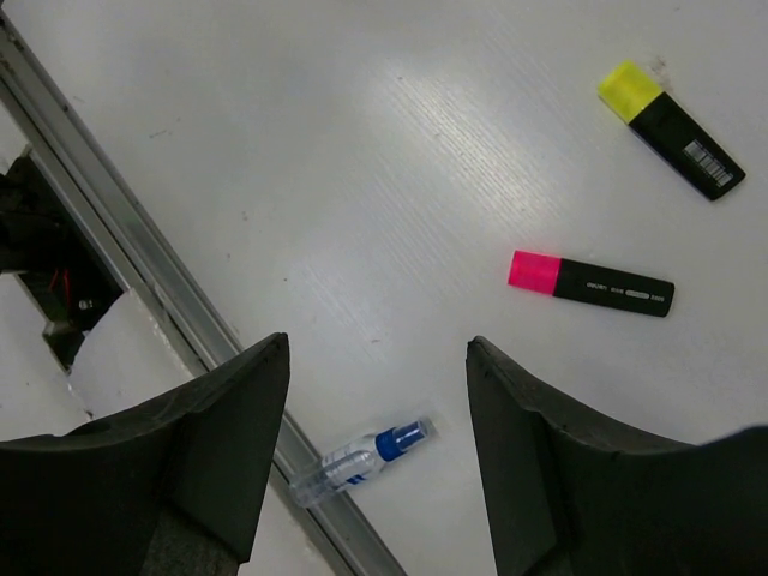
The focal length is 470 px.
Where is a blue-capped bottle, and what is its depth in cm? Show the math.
Position in the image: (360, 462)
Edges: (351, 440), (371, 476)
Size in pixels = √((371 - 351)² + (476 - 440)²) = 41 px
Actual size ≈ 3.4 cm
Distance = focal length × actual size / size in pixels = 470 × 3.4 / 41 = 39.0 cm
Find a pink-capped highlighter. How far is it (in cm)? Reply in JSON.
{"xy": [591, 283], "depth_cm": 31.4}
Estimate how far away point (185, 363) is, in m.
0.450
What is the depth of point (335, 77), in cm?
38.3
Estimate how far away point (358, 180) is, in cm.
38.2
